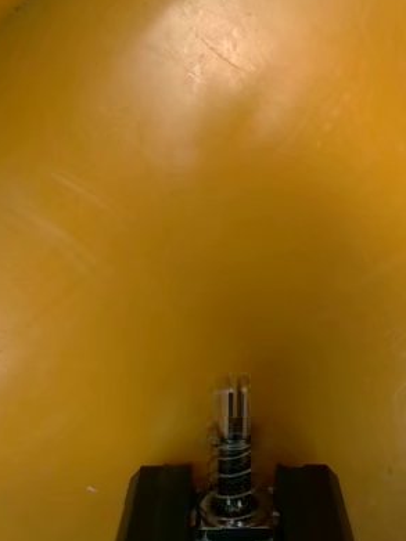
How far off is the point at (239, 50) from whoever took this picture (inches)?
3.5 in

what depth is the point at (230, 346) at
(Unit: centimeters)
10.2 cm

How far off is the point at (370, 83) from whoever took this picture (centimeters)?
8.9 cm

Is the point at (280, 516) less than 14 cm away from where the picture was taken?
yes

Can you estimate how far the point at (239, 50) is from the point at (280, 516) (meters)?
0.079 m

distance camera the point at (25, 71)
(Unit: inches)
3.7 in

